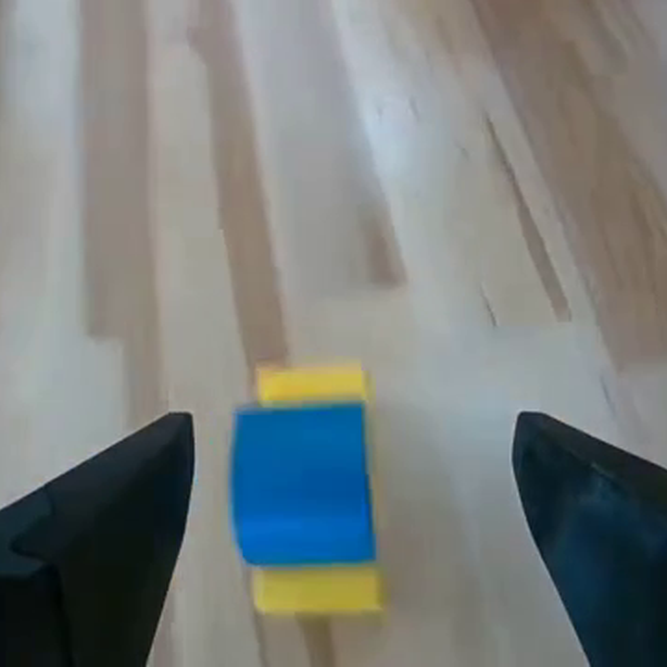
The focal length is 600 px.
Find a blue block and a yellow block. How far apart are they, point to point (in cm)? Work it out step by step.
Blue block: pixel (299, 453), depth ~ 12.9 cm
Yellow block: pixel (341, 590), depth ~ 13.7 cm
Difference in the image plane ~ 3.4 cm
Depth difference = 13.7 - 12.9 = 0.8 cm
Distance = sqrt(difference in the image plane**2 + depth difference**2) = sqrt(3.4**2 + 0.8**2) = 3.5 cm
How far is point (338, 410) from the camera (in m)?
0.136
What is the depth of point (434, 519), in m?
0.165
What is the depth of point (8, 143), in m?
0.259
